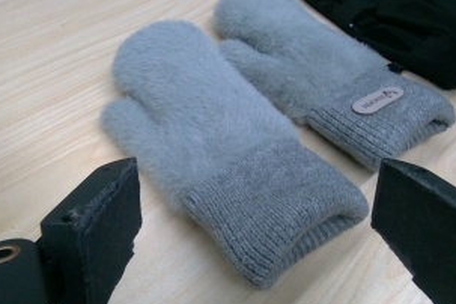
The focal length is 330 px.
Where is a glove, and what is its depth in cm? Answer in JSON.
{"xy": [322, 77], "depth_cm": 23.8}
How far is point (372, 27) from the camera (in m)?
0.31
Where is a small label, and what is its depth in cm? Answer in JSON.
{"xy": [375, 100], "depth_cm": 21.1}
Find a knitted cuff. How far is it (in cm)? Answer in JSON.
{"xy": [279, 203], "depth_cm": 16.2}
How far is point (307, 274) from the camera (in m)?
0.17
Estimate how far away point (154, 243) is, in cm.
18.4
